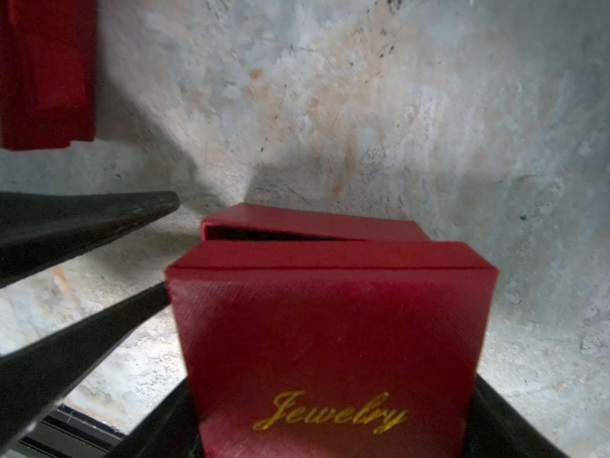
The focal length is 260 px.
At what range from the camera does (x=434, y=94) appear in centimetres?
9.5

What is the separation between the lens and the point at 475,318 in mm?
57

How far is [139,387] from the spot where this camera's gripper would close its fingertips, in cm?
13.8

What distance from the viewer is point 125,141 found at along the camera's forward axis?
12.4cm

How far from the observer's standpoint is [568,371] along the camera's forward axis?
0.116 m

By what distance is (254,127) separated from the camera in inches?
4.39

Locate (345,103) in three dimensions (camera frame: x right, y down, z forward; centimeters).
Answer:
(1.7, -4.7, 10.2)

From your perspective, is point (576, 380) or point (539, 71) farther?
point (576, 380)

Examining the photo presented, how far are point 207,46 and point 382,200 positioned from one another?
92 mm

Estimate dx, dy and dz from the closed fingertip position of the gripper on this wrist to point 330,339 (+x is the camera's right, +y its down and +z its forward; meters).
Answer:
(-0.004, -0.026, -0.035)

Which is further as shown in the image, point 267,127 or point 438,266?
point 267,127

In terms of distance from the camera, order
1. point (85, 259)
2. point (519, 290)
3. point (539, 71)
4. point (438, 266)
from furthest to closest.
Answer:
point (85, 259), point (519, 290), point (539, 71), point (438, 266)

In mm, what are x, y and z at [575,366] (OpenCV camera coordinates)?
(134, 63, 115)

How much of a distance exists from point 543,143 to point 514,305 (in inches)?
2.69

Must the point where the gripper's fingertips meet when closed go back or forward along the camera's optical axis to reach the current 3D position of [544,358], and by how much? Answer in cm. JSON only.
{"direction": "forward", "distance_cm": 2.2}

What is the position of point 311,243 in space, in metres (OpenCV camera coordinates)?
(0.002, 0.003, 0.068)

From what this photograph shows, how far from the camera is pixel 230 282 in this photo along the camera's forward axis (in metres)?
0.058

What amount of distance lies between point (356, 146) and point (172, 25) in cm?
8.5

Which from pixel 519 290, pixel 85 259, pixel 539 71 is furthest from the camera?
pixel 85 259

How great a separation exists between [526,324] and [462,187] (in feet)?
0.234

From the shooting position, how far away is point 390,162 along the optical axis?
105mm

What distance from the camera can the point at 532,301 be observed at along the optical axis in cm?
11.0

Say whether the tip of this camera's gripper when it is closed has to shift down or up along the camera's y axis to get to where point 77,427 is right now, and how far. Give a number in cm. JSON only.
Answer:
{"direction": "down", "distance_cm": 7.3}

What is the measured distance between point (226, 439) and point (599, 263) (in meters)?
0.157

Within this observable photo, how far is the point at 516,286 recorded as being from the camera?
109 millimetres

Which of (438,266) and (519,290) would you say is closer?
(438,266)

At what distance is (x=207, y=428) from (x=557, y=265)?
14.5 cm
